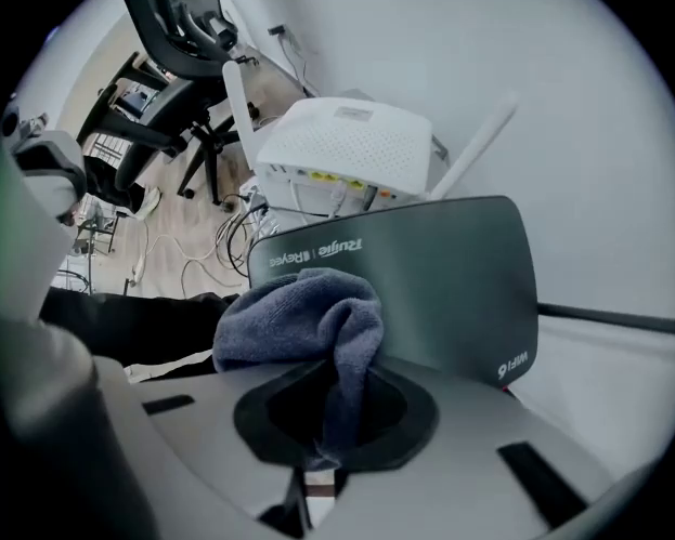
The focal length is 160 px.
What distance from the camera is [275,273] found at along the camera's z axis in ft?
0.383

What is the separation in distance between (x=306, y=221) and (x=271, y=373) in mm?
141

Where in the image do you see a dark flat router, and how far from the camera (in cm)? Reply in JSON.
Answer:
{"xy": [445, 281], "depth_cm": 10.3}

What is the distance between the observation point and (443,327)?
10.0 cm

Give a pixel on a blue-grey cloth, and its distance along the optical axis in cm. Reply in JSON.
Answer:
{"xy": [306, 313], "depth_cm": 9.3}

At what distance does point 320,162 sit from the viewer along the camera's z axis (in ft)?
0.452

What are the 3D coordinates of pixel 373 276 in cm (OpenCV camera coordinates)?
(2.4, 0.4, 10.9)

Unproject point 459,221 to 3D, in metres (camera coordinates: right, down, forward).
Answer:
(0.095, -0.038, 0.107)

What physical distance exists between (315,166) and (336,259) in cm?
9.6

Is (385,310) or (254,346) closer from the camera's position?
(254,346)

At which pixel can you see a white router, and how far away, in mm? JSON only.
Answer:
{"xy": [348, 140], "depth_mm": 135}

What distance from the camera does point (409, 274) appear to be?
107mm

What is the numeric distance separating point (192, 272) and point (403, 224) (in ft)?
3.193

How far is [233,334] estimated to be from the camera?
8.1 cm

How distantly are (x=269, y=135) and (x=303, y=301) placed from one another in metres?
0.190

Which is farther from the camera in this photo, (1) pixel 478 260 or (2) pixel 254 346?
(1) pixel 478 260

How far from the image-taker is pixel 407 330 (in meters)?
0.102

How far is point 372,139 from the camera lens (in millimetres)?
132

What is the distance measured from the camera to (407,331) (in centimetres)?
10.2

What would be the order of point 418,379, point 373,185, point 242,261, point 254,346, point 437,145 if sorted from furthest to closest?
point 242,261, point 437,145, point 373,185, point 254,346, point 418,379
